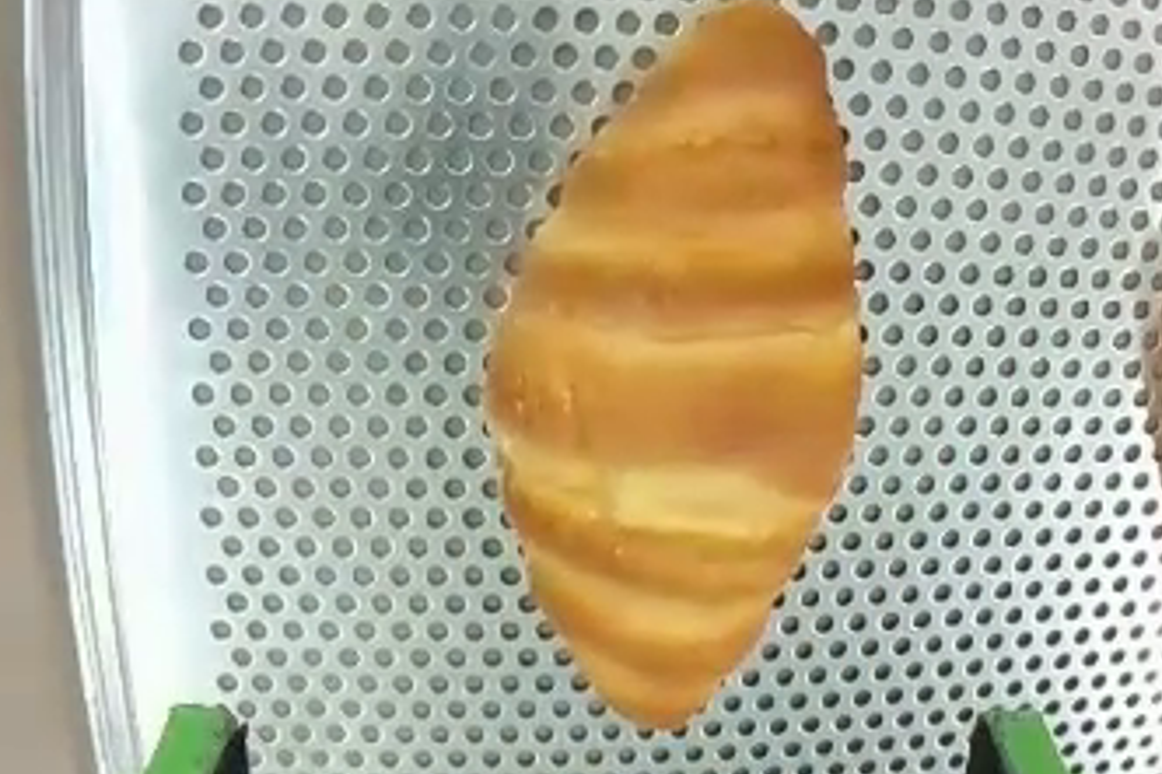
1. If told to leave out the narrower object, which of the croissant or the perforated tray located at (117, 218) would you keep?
The perforated tray
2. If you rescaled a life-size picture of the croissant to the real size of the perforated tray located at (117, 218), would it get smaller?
No
